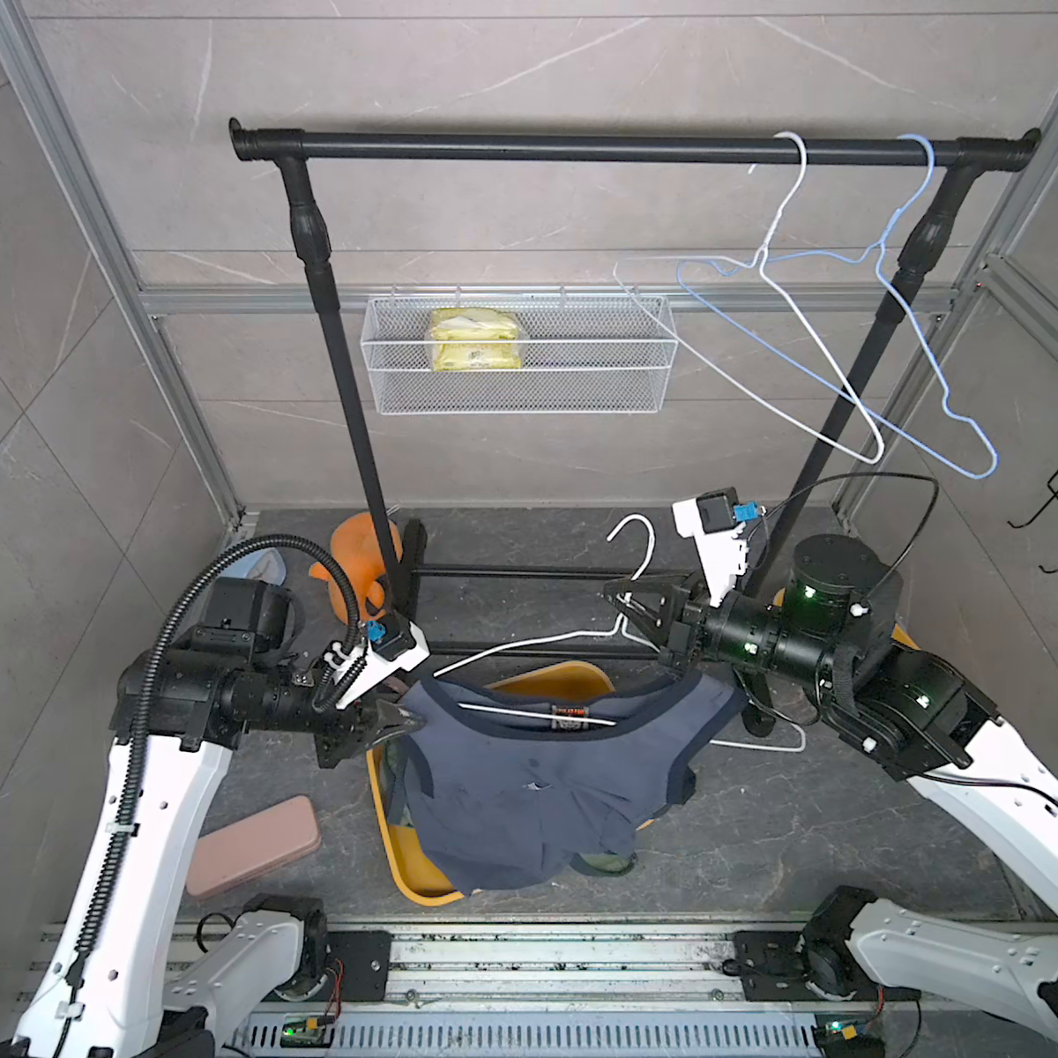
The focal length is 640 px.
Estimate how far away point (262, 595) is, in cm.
53.4
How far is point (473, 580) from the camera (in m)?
1.122
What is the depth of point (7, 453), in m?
0.719
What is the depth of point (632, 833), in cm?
74.0
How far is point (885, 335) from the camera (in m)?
0.654
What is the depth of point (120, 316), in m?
0.924
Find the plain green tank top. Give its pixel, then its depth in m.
(607, 861), 0.765 m
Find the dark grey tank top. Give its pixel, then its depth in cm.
(495, 789), 75.0 cm
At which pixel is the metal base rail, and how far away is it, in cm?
(450, 994), 74.6 cm
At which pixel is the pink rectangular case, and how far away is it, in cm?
(223, 855), 83.9 cm
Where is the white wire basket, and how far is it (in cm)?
(458, 353), 87.9 cm
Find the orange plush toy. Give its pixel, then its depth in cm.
(354, 538), 107.4 cm
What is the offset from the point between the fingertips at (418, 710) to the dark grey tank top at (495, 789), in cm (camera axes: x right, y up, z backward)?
7.6, -11.6, -10.0
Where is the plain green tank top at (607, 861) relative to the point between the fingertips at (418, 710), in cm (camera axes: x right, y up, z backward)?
21.0, -20.7, -11.6
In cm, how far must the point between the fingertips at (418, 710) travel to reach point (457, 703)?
4.0
